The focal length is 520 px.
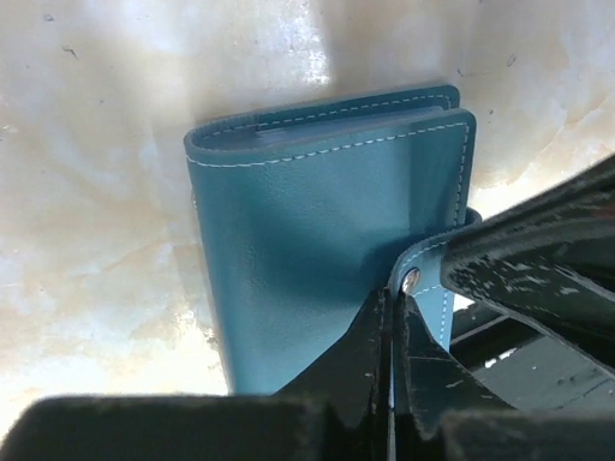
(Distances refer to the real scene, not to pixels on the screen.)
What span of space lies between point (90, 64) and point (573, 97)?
14.3 centimetres

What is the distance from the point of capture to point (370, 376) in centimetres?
8.5

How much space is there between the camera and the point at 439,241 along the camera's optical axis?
0.140m

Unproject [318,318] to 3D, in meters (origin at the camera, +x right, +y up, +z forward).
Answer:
(0.004, -0.024, 0.144)

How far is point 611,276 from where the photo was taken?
0.107m

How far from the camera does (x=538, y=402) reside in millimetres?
254

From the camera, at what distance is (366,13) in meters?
0.128

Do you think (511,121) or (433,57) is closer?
(433,57)

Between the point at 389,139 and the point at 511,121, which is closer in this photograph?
the point at 389,139

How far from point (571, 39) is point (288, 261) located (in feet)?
0.368

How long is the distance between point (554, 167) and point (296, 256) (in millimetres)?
107

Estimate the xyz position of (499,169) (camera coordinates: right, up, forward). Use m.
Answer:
(0.065, 0.021, 0.168)

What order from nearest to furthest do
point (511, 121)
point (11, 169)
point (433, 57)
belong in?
point (11, 169) → point (433, 57) → point (511, 121)

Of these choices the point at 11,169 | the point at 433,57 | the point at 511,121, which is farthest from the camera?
the point at 511,121

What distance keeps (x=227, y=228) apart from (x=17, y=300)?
0.179ft

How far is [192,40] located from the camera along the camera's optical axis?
0.389 feet

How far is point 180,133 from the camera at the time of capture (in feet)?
0.419

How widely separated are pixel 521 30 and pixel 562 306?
8.1 centimetres

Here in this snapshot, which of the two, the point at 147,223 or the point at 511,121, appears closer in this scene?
the point at 147,223

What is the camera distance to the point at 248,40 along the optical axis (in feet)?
0.401

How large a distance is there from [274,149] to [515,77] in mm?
85

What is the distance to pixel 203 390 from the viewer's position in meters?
0.170

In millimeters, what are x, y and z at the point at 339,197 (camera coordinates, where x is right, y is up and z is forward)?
(8, 8, 126)
